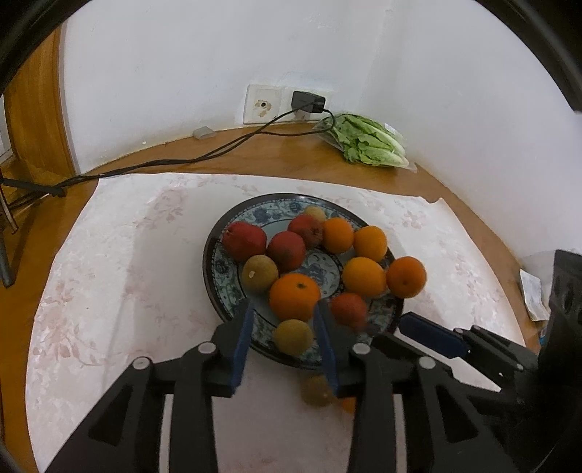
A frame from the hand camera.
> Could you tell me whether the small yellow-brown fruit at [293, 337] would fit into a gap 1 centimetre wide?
no
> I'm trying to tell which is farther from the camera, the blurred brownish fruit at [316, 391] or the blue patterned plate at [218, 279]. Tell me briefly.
The blue patterned plate is farther.
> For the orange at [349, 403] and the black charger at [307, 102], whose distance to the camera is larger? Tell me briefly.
The black charger is further.
